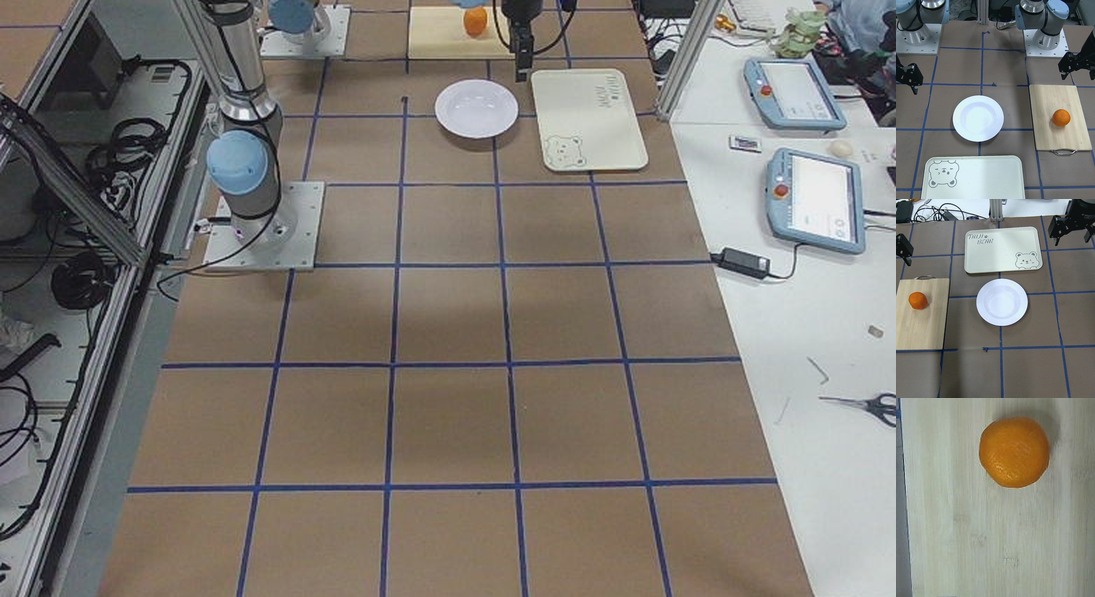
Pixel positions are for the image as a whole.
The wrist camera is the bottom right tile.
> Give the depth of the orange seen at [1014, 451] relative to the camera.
That's 38.5 cm.
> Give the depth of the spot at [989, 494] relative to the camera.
That's 47.1 cm.
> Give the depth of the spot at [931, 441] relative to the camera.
That's 46.5 cm.
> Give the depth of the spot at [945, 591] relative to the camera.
That's 51.2 cm.
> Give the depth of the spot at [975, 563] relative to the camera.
That's 49.7 cm.
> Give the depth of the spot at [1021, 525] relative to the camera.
That's 47.7 cm.
